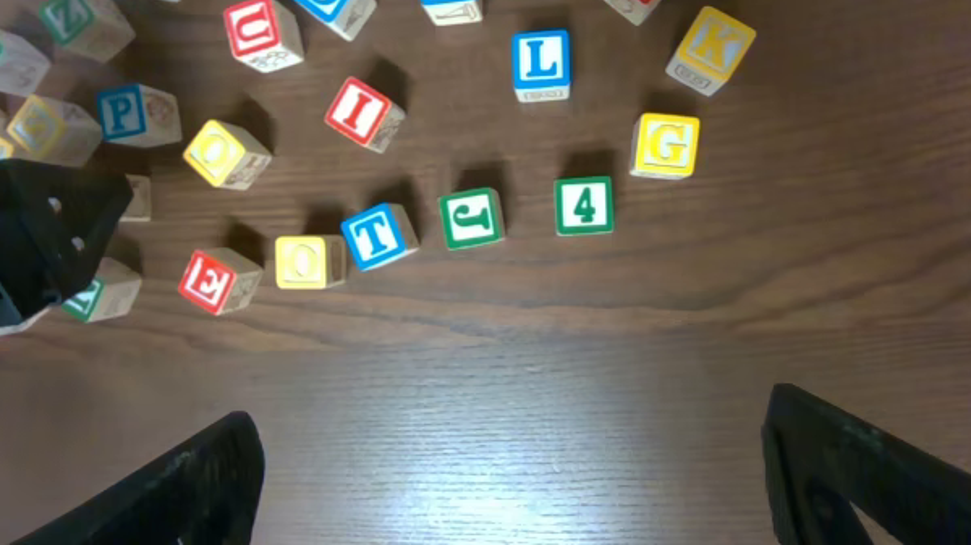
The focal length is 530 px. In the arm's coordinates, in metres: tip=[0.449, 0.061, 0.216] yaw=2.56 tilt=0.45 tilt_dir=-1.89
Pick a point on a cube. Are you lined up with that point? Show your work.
Cube: pixel (262, 28)
Where the gripper would land: (543, 311)
Error right in the image ~ -0.159 m
Error up in the image ~ 0.162 m
Image right, in the arm's axes = (cos(yaw), sin(yaw)) = (cos(2.56), sin(2.56)) = (-0.836, 0.549)
Image up, in the arm's axes = (-sin(yaw), cos(yaw)) = (-0.549, -0.836)
Move = error right * image right + error up * image up = -0.159 * (-0.836, 0.549) + 0.162 * (-0.549, -0.836) = (0.044, -0.223) m
Target = tip + move = (0.449, 0.061) + (0.044, -0.223) = (0.493, -0.162) m
Distance to move = sqrt(0.044**2 + (-0.223)**2) = 0.227 m
Lined up (within 0.02 m)? 0.227 >= 0.02, so no
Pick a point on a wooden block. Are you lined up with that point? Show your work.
Wooden block: pixel (89, 28)
Where the gripper would land: (543, 311)
Error right in the image ~ -0.271 m
Error up in the image ~ 0.168 m
Image right, in the arm's axes = (cos(yaw), sin(yaw)) = (cos(2.56), sin(2.56)) = (-0.836, 0.549)
Image up, in the arm's axes = (-sin(yaw), cos(yaw)) = (-0.549, -0.836)
Move = error right * image right + error up * image up = -0.271 * (-0.836, 0.549) + 0.168 * (-0.549, -0.836) = (0.134, -0.289) m
Target = tip + move = (0.449, 0.061) + (0.134, -0.289) = (0.583, -0.228) m
Distance to move = sqrt(0.134**2 + (-0.289)**2) = 0.319 m
Lined up (within 0.02 m)? 0.319 >= 0.02, so no
